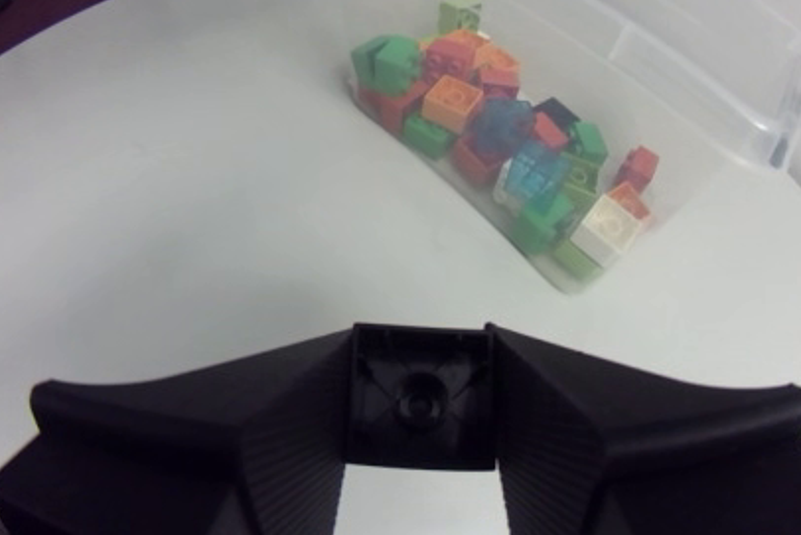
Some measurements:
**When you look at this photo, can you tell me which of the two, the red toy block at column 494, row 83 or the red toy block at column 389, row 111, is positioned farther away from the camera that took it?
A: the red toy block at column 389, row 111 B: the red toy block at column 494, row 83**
A

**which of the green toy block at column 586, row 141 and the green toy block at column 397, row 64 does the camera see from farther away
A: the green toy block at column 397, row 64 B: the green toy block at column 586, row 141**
A

